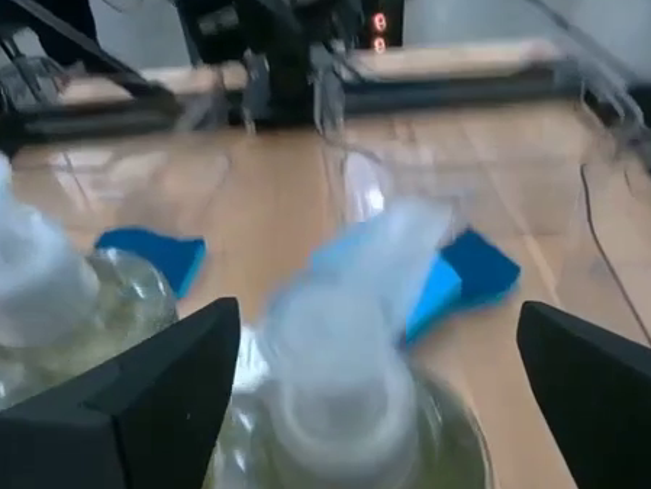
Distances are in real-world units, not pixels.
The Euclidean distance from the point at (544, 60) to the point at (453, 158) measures 9.7 in.
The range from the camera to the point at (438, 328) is 14.0 in.
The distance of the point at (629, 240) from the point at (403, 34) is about 113.2 in.
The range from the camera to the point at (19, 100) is 22.9 in.
